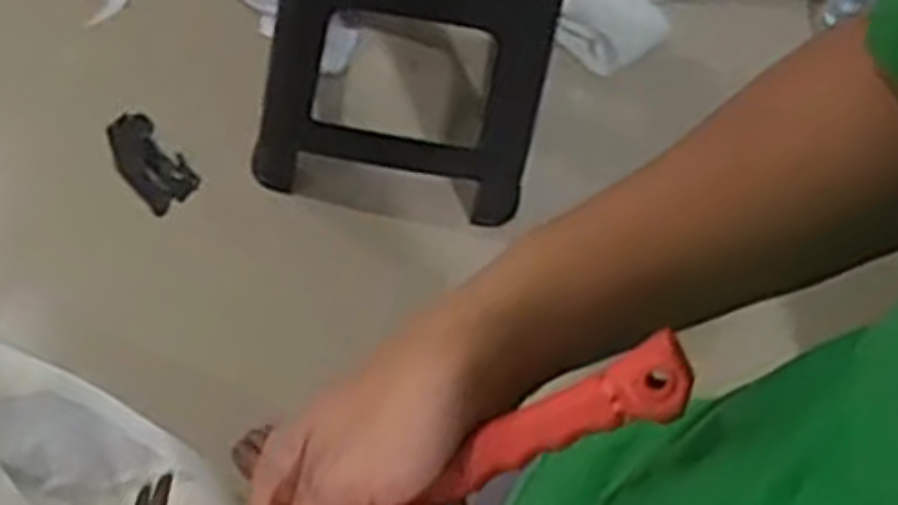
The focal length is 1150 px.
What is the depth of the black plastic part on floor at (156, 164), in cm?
160.2
